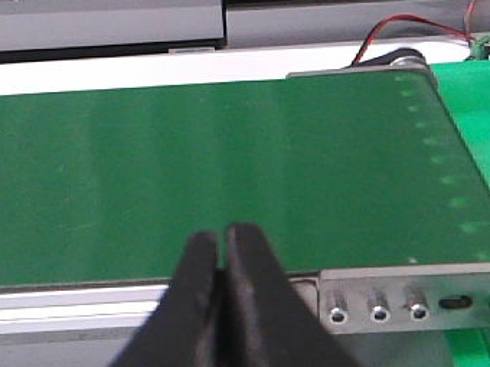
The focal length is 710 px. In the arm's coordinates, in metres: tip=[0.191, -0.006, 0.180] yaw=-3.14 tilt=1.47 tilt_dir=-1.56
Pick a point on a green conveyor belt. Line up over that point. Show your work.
Green conveyor belt: at (95, 184)
Where the gripper would land: below the picture
Error right in the picture ~ -0.067 m
Error up in the picture ~ 0.170 m
Picture right, in the arm's axes = (cos(yaw), sin(yaw)) = (cos(-3.14), sin(-3.14)) = (-1.000, -0.002)
Picture up, in the arm's axes = (-sin(yaw), cos(yaw)) = (0.002, -1.000)
Move = error right * picture right + error up * picture up = -0.067 * (-1.000, -0.002) + 0.170 * (0.002, -1.000) = (0.067, -0.170) m
Target = tip + move = (0.191, -0.006) + (0.067, -0.170) = (0.258, -0.176) m
Length of the move = sqrt(0.067**2 + (-0.170)**2) = 0.183 m
Already lined up (within 0.02 m)? 0.183 >= 0.02, so no
